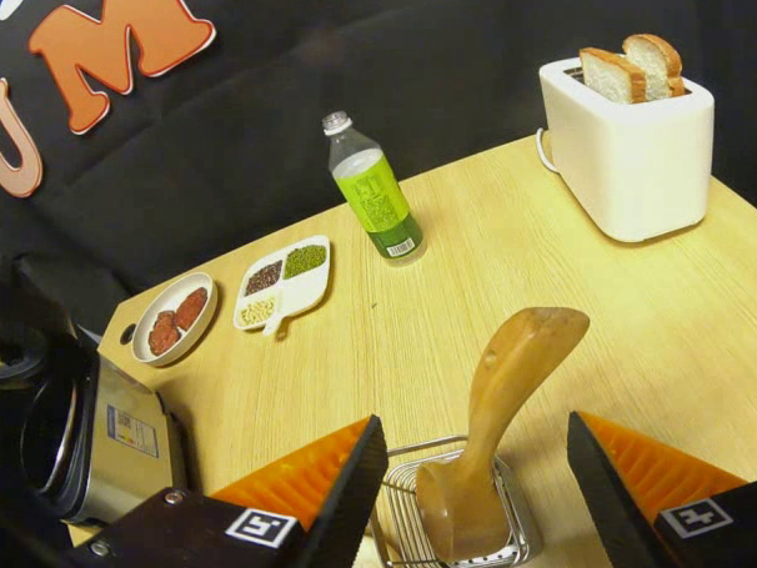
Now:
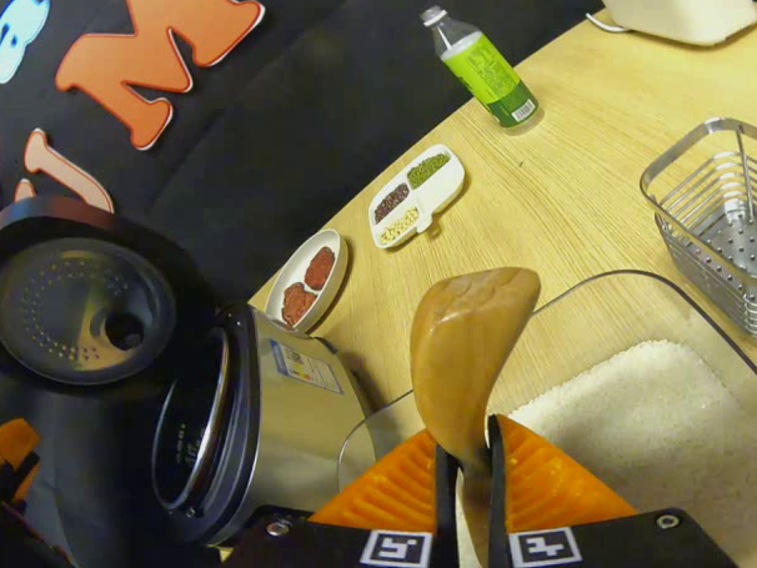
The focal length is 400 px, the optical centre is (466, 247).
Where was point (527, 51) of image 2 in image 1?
[461, 152]
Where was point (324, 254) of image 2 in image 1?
[199, 294]
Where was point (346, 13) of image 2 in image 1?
[292, 61]
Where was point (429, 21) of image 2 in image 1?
[330, 131]
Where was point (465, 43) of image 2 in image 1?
[360, 163]
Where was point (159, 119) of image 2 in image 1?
[95, 111]
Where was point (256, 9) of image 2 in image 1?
[208, 31]
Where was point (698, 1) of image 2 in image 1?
[631, 190]
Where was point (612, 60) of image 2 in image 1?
[522, 212]
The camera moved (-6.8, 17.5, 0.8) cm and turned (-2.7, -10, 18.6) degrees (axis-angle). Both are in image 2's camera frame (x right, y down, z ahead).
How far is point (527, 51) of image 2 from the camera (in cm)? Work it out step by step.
In image 1: (461, 152)
Lens distortion: too large to triangulate
Depth by eye: about 64.1 cm
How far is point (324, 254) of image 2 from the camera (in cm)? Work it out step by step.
In image 1: (199, 294)
Lens distortion: too large to triangulate
Depth by eye: about 60.7 cm
